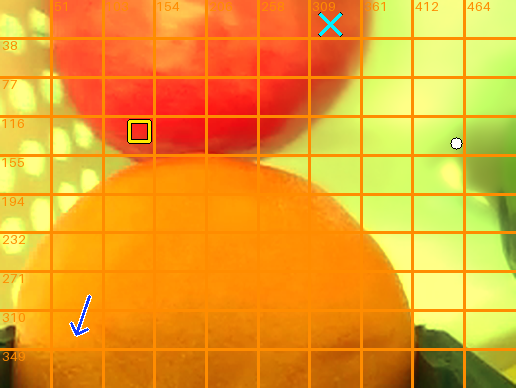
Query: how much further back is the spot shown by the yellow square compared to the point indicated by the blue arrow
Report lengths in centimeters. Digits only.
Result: 6.3
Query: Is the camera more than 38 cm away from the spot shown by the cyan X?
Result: No.
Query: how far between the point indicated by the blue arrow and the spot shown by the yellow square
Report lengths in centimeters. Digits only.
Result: 7.2
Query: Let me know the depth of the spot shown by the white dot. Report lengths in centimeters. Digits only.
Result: 22.6
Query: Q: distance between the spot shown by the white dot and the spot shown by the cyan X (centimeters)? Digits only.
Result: 7.4
